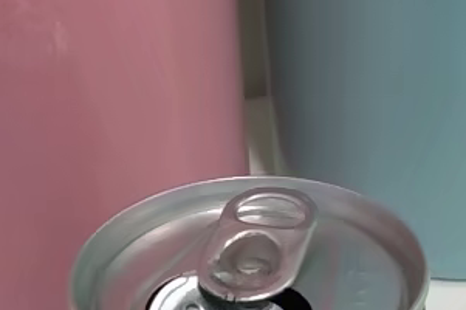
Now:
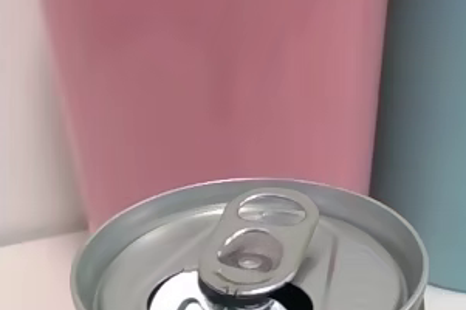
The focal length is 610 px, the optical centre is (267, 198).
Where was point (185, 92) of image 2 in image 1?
out of view
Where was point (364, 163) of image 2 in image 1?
[201, 73]
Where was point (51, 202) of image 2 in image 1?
out of view
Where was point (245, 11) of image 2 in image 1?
out of view
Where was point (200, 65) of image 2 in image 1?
out of view
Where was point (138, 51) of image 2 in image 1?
out of view
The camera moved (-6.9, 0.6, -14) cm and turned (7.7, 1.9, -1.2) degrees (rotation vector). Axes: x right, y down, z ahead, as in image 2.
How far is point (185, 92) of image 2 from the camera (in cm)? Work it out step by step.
Same point in image 1: out of view, so can't triangulate
Depth ~ 23.0 cm
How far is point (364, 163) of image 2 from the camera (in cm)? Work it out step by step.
Same point in image 1: (201, 73)
Lens distortion: small
Corrected for the turn = (201, 73) rotated by (-7.7, -1.9, 1.2) degrees = (184, 155)
Disparity in x = 184 - 364 = -180 px
Pixels from centre = 184 - 267 = -83 px
Depth = (focal length * move right - pixels from centre * move ahead) / disparity = (610 * (-6.9) - (-83) * (-14)) / (-180) = (-4209 - 1162) / (-180) = -5371 / (-180) = 29.8 cm
